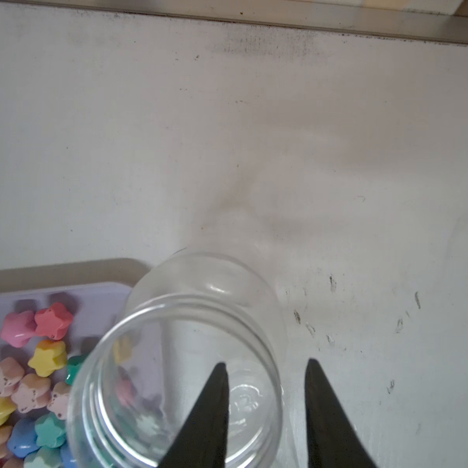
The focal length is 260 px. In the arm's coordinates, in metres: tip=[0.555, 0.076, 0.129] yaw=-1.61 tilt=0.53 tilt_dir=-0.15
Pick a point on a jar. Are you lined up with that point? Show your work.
Jar: at (133, 374)
Going straight down, the gripper lands at: (252, 307)
Gap right in the image ≈ -0.087 m
Gap up in the image ≈ -0.043 m
Image right, in the arm's axes = (cos(yaw), sin(yaw)) = (cos(-1.61), sin(-1.61)) = (-0.039, -0.999)
Image up, in the arm's axes = (-sin(yaw), cos(yaw)) = (0.999, -0.039)
Move = gap right × image right + gap up × image up = -0.087 × (-0.039, -0.999) + (-0.043) × (0.999, -0.039) = (-0.040, 0.089) m
New position = tip + move = (0.555, 0.076) + (-0.040, 0.089) = (0.515, 0.165) m
Distance to move = √((-0.040)² + 0.089²) = 0.098 m
Lined up (within 0.02 m)? 0.098 ≥ 0.02, so no
